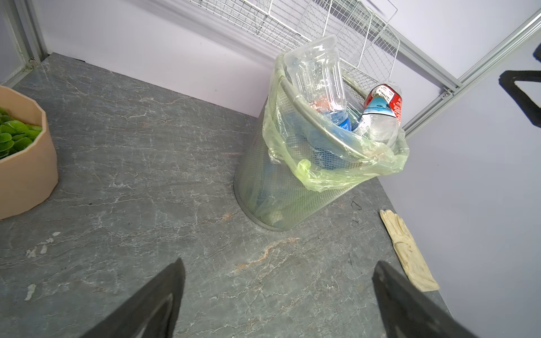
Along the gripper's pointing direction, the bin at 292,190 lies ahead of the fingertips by 0.213m.
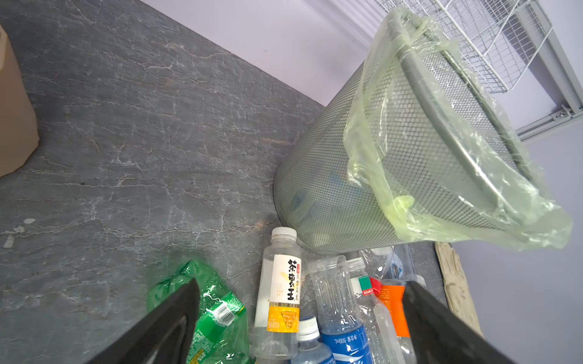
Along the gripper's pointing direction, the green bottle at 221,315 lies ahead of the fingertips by 0.093m.
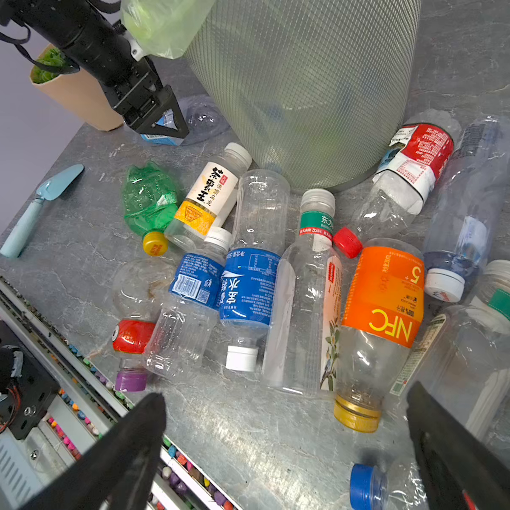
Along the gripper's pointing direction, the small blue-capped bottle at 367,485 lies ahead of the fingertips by 0.060m.
